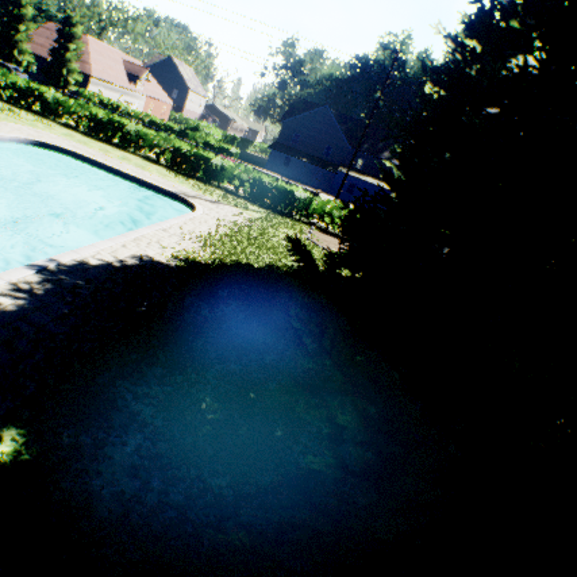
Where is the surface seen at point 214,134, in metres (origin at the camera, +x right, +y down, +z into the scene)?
(-9.32, -19.29, 51.83)

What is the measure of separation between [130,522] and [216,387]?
3.03 metres

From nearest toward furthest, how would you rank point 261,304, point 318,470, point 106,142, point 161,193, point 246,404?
1. point 318,470
2. point 246,404
3. point 261,304
4. point 161,193
5. point 106,142

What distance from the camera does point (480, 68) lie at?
1093cm

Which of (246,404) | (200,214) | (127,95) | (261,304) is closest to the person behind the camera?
(246,404)

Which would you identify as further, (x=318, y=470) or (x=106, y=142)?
(x=106, y=142)

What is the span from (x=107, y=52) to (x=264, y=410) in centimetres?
6245

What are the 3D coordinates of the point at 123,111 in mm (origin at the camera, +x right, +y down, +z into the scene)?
(-18197, -19519, 44713)

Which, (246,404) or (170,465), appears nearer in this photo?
(170,465)

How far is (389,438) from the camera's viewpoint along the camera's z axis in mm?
3204

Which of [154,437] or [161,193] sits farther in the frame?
[161,193]

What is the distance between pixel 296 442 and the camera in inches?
287

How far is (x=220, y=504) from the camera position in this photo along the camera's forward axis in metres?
5.59

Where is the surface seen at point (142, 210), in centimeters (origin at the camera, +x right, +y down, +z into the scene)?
(-768, -413, 2185)

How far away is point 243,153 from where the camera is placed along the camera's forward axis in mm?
73644

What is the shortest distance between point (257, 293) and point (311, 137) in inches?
2115

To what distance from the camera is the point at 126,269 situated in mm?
10635

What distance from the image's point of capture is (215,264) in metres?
13.7

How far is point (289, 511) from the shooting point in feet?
7.49

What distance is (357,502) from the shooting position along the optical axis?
6624 mm

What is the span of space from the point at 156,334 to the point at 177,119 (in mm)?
75027

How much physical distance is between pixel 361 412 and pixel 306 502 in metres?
1.17

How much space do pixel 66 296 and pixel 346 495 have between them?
20.4ft
